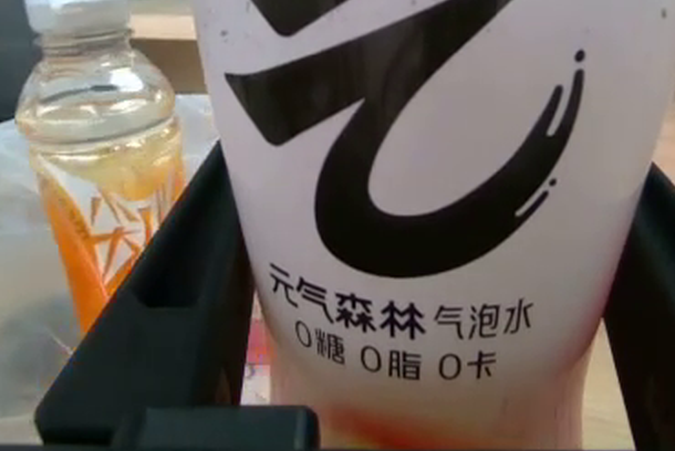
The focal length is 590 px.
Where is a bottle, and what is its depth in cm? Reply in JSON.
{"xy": [455, 95], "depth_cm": 6.3}
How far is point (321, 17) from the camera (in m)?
0.06
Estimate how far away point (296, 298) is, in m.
0.08
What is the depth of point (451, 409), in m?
0.09
